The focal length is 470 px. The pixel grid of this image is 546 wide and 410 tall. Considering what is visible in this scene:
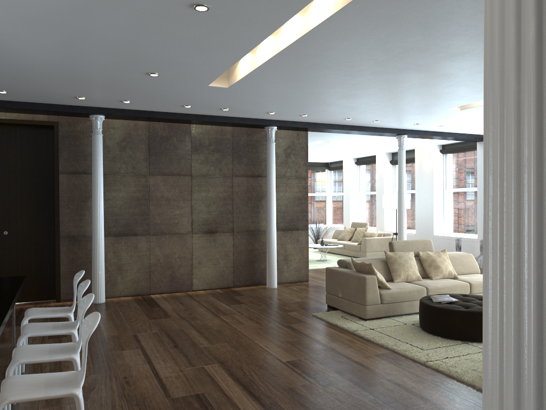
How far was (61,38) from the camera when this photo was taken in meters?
4.18

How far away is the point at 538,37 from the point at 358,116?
25.6 ft

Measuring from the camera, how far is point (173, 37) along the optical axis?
165 inches

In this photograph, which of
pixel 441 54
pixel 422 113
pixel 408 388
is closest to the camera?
pixel 408 388

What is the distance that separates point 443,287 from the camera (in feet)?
21.4

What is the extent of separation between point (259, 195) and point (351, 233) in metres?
5.89

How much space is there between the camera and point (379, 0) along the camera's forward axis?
3449 millimetres

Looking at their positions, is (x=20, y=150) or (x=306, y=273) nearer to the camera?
(x=20, y=150)

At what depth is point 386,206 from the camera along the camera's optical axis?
11.9m

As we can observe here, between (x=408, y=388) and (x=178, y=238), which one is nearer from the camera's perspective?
(x=408, y=388)

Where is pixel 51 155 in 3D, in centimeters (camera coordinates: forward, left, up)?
(752, 351, 78)

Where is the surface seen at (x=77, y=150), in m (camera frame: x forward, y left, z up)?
(7.45, 3.09, 0.86)

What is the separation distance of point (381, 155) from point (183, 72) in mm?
9779

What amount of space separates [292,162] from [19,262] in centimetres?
493

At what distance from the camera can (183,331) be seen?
5.64 meters

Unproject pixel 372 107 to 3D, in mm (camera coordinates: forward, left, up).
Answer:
(7337, -1543, 1510)

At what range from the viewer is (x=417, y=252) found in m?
7.21

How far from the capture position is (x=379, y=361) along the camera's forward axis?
456 cm

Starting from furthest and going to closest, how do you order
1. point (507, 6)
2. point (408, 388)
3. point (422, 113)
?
point (422, 113), point (408, 388), point (507, 6)

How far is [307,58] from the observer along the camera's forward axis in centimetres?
483

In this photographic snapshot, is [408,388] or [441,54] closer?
[408,388]

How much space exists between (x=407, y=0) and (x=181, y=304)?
5.36 m

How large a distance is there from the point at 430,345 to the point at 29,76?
17.5 feet
